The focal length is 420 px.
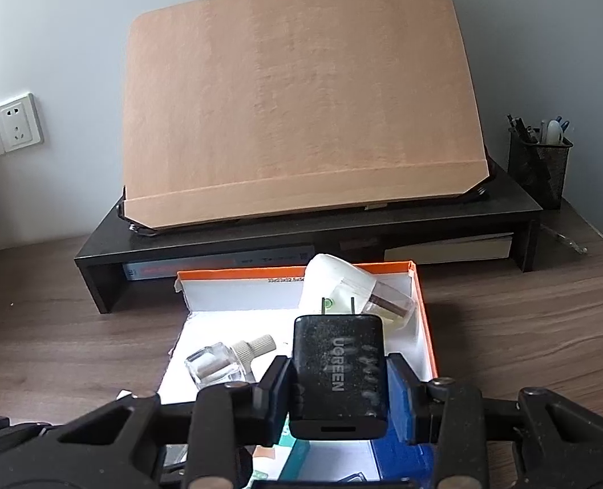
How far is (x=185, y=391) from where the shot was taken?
337mm

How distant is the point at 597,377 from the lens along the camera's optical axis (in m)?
0.280

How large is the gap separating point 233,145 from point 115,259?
170 mm

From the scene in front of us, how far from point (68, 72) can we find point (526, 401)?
0.654 meters

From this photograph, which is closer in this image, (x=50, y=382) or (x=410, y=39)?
(x=50, y=382)

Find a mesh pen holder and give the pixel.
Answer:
(541,166)

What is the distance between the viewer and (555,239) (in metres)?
0.458

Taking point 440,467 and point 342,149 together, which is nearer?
point 440,467

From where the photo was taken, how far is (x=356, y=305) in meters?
0.336

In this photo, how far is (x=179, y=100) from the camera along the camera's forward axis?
439mm

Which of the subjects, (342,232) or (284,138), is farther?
(284,138)

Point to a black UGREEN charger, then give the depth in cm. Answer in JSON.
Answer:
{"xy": [337, 379], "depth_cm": 12.8}

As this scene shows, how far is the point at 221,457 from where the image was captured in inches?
2.58

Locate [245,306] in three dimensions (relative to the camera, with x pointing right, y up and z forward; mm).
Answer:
(-56, -61, 415)

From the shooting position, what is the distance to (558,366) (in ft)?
0.988

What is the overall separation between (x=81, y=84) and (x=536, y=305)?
64.3 cm

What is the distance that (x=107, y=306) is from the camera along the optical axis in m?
0.449

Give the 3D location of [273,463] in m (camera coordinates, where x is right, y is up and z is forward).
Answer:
(-0.019, -0.135, 0.238)

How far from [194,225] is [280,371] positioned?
0.322 meters
